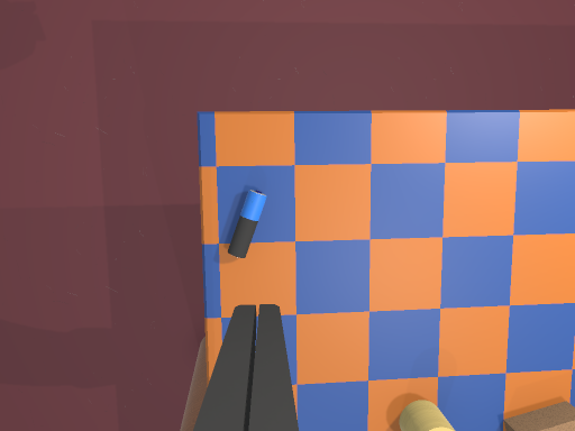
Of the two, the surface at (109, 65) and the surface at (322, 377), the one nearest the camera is the surface at (322, 377).
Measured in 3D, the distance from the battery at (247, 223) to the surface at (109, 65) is 0.741 meters.
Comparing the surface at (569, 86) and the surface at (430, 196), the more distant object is the surface at (569, 86).
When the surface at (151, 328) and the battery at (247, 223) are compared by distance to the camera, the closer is the battery at (247, 223).
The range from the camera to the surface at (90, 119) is 0.951 meters.
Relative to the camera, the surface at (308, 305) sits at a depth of 0.375 meters.
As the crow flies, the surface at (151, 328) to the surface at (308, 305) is 0.735 meters.
